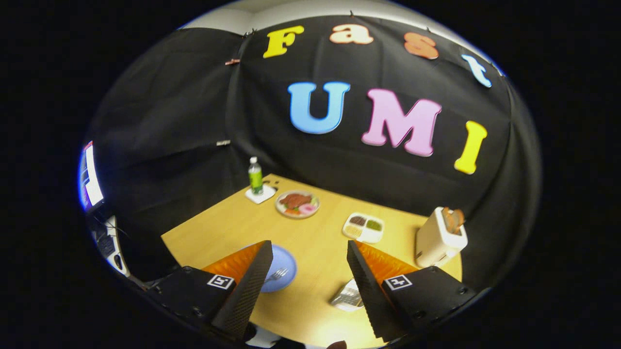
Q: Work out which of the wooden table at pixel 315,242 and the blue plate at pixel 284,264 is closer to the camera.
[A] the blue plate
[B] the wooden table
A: A
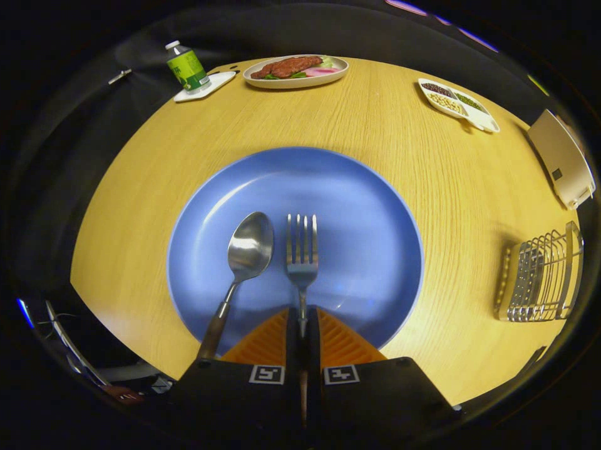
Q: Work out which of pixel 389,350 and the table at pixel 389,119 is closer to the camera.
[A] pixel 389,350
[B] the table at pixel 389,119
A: A
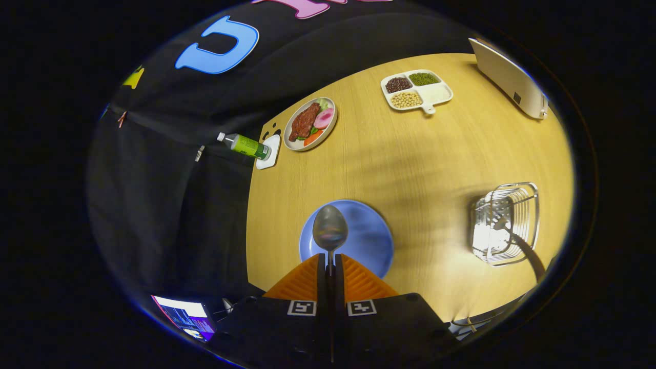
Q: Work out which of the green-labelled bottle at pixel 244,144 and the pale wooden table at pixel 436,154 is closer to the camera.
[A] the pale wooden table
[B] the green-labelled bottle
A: A
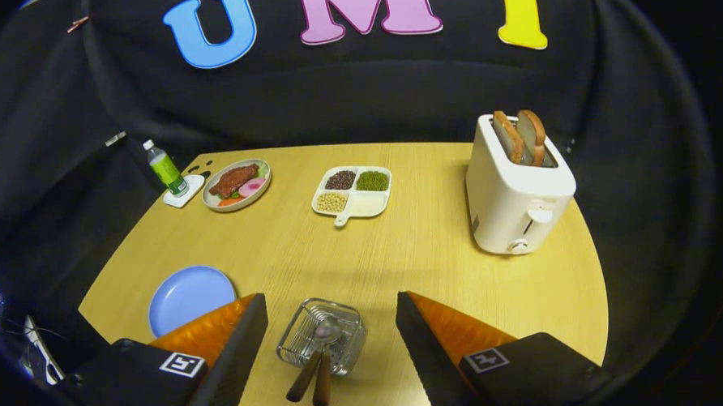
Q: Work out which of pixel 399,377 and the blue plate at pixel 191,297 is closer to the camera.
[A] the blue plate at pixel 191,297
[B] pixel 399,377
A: B
